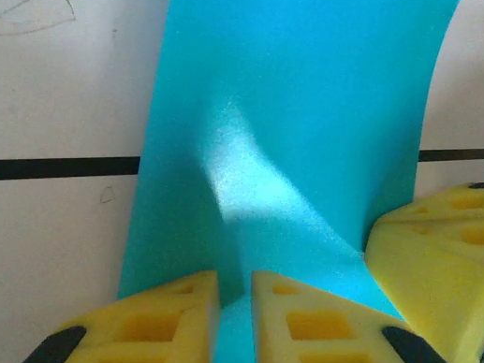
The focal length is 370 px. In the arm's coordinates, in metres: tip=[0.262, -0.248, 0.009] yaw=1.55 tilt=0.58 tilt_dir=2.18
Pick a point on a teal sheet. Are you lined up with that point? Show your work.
Teal sheet: at (305, 31)
Spot straight below the gripper: (228, 285)
Error right in the picture ≈ 0.020 m
Error up in the picture ≈ 0.064 m
Picture right, in the arm's axes = (cos(yaw), sin(yaw)) = (cos(1.55), sin(1.55)) = (0.021, 1.000)
Picture up, in the arm's axes = (-sin(yaw), cos(yaw)) = (-1.000, 0.021)
Move = error right · picture right + error up · picture up = 0.020 · (0.021, 1.000) + 0.064 · (-1.000, 0.021) = (-0.064, 0.021) m
Target = tip + move = (0.262, -0.248) + (-0.064, 0.021) = (0.198, -0.227) m
Distance to move = √((-0.064)² + 0.021²) = 0.067 m
Lined up (within 0.02 m)? 0.067 ≥ 0.02, so no
